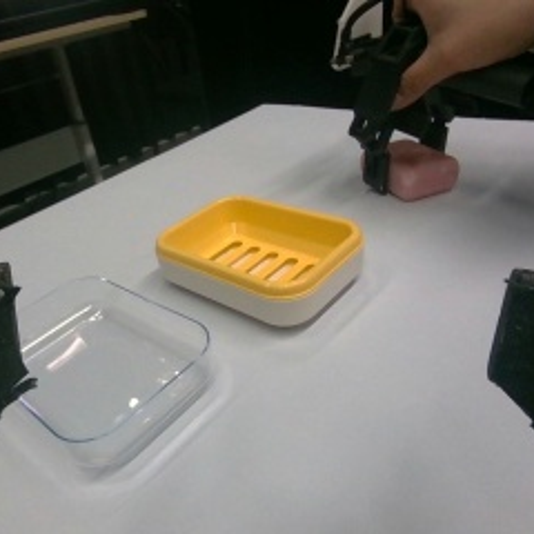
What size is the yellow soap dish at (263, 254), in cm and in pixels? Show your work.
Actual size ~ 13.8 cm
Edges: (161, 235), (351, 282)
Size in pixels = sqrt((351 - 161)**2 + (282 - 235)**2) = 196 px
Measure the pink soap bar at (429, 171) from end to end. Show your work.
Actual size ~ 5.4 cm
Edges: (390, 171), (457, 171)
Size in pixels = 457 - 390 = 67 px
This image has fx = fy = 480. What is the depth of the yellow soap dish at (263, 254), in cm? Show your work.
Depth = focal length * actual size / size in pixels = 480 * 13.8 / 196 = 33.8 cm
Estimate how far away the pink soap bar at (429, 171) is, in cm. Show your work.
Depth = focal length * actual size / size in pixels = 480 * 5.4 / 67 = 38.7 cm
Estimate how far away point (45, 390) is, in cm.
28.9
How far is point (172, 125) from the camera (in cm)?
242.4
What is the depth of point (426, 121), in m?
0.417
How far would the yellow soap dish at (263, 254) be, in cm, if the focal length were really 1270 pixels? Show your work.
Depth = focal length * actual size / size in pixels = 1270 * 13.8 / 196 = 89.4 cm
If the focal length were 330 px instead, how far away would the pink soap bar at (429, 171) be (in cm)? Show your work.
Depth = focal length * actual size / size in pixels = 330 * 5.4 / 67 = 26.6 cm
